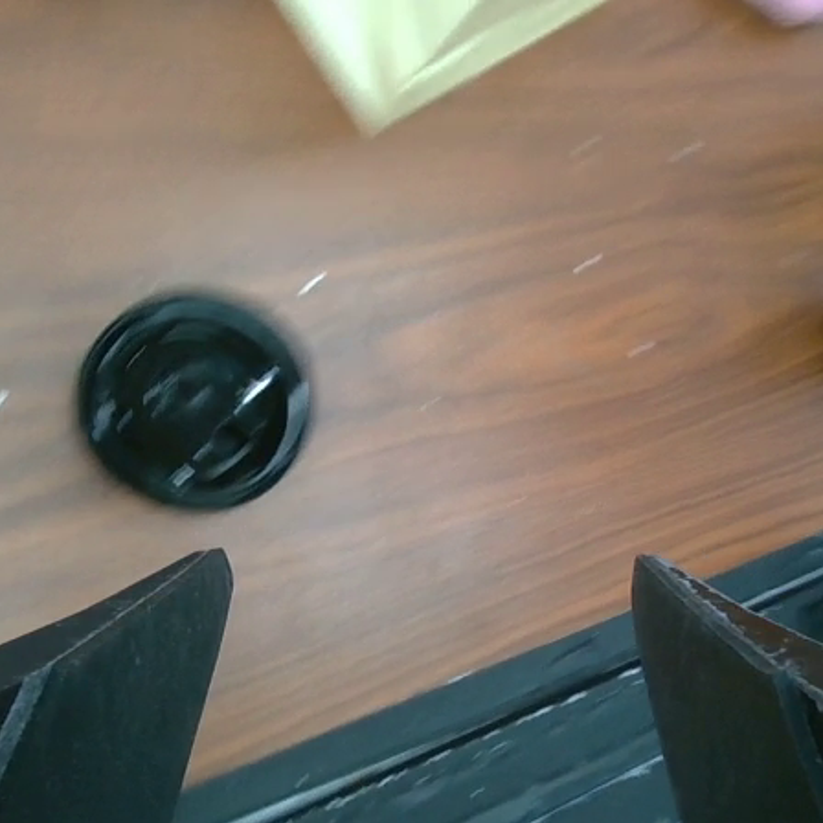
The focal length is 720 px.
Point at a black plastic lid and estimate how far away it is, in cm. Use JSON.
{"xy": [191, 381], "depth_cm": 29.6}
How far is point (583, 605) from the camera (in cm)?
44.2
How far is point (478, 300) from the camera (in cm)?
40.8
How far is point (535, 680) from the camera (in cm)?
42.8
